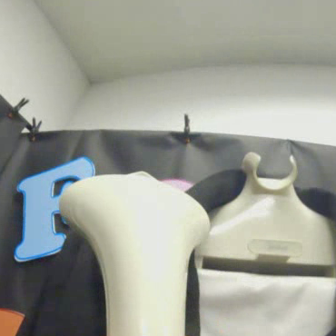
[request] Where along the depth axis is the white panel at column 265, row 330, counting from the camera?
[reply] 17.1 cm
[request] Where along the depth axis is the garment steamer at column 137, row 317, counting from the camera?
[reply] 10.1 cm
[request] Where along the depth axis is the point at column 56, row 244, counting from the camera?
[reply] 66.1 cm
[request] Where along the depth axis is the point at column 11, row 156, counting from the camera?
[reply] 93.0 cm
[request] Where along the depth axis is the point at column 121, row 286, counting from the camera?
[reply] 11.3 cm
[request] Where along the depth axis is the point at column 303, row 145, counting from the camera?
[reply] 85.8 cm
